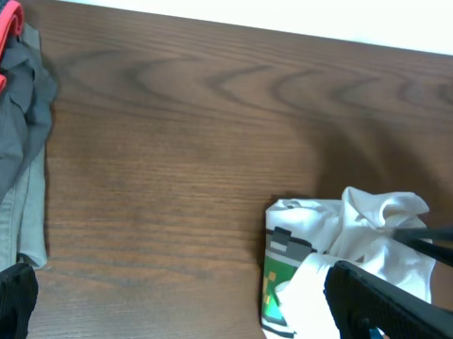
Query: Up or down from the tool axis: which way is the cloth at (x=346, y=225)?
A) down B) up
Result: A
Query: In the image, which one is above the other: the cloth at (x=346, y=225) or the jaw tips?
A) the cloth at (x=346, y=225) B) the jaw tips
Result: A
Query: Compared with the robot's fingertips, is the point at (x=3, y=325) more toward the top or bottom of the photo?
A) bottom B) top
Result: A
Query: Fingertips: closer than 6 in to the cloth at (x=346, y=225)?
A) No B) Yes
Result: A
